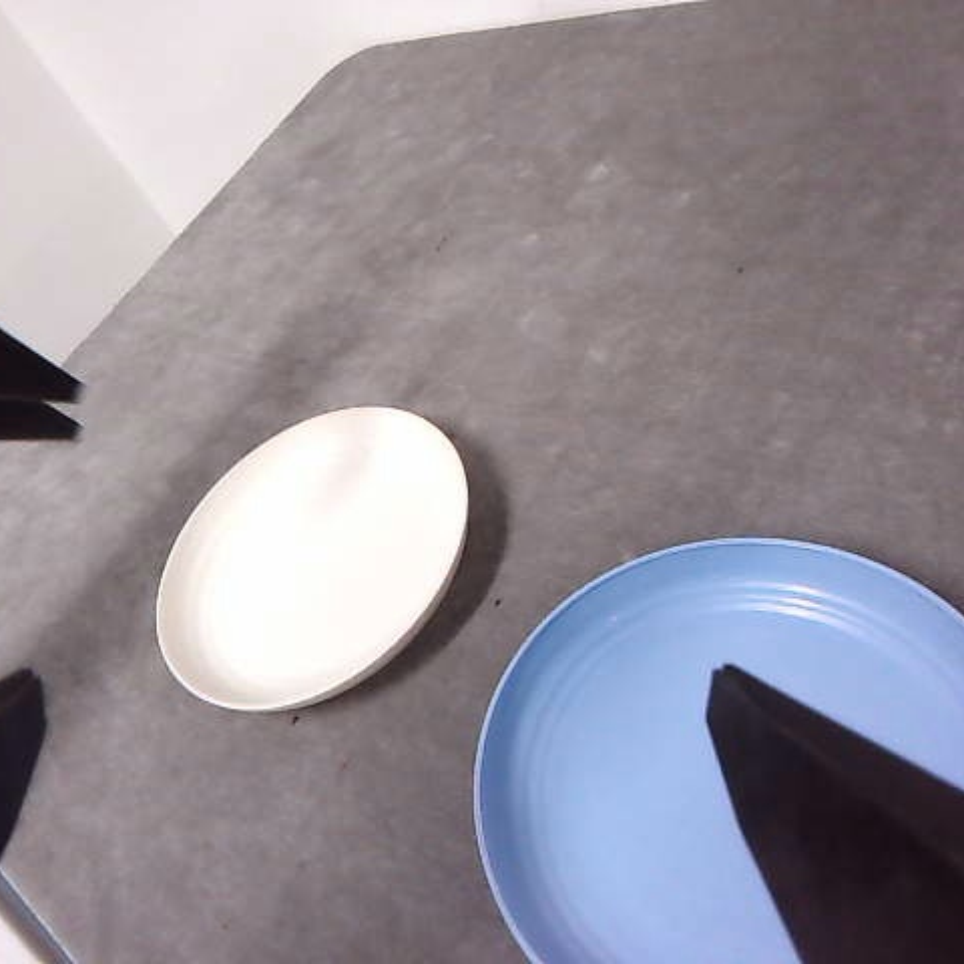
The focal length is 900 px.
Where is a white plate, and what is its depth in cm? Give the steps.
Position in the image: (308, 567)
Opposite edges: (187, 687), (441, 433)
Size in pixels = √((441 − 187)² + (687 − 433)²) = 359 px
Real size ≈ 19.4 cm
Distance from the camera = focal length × real size ÷ size in pixels = 900 × 19.4 ÷ 359 = 48.6 cm
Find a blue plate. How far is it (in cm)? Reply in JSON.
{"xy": [615, 854], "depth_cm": 34.9}
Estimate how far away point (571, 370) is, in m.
0.52
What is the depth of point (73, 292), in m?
1.44
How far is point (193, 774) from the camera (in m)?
0.48
